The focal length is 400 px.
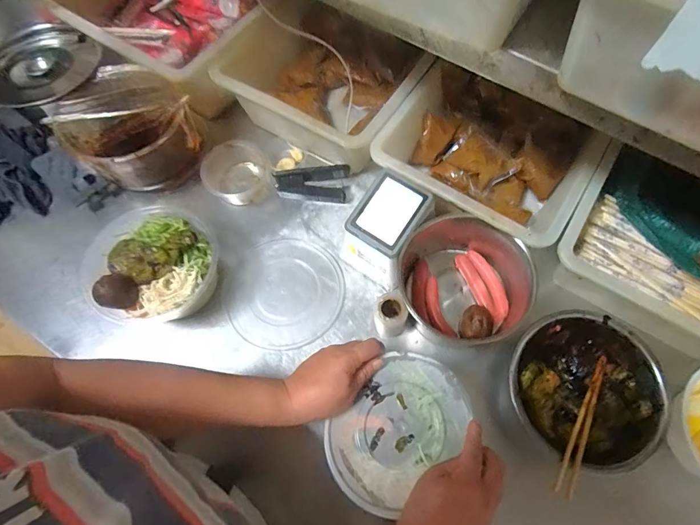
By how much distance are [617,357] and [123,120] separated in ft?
2.53

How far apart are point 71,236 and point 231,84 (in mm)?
338

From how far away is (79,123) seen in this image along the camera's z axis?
0.63 m

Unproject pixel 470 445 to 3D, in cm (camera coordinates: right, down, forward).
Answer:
(13.0, 19.5, 41.4)

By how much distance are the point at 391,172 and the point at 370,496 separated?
15.52 inches

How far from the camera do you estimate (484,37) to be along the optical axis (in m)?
0.34

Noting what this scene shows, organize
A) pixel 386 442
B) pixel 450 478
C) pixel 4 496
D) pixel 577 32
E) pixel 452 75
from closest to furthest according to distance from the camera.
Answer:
pixel 4 496, pixel 577 32, pixel 450 478, pixel 386 442, pixel 452 75

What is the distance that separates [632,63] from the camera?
265 millimetres

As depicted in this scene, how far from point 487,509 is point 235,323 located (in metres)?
0.40

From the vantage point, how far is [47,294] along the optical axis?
0.64 m

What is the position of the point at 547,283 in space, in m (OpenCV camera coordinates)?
(0.301, 0.033, 0.575)

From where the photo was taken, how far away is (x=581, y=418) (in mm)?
453

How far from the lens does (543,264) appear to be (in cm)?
56.8

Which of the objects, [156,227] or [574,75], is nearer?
[574,75]

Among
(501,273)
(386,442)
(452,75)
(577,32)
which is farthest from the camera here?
(452,75)

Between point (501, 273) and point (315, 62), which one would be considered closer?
point (501, 273)

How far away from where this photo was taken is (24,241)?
0.68 metres

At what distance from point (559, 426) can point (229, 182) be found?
0.62m

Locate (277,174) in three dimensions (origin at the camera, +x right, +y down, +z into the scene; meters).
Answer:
(-0.110, -0.138, 0.643)

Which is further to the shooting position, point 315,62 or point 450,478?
point 315,62

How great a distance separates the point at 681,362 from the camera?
0.53 metres

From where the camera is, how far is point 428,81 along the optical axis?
2.007ft

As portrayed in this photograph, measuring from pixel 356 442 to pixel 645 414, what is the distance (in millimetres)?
347
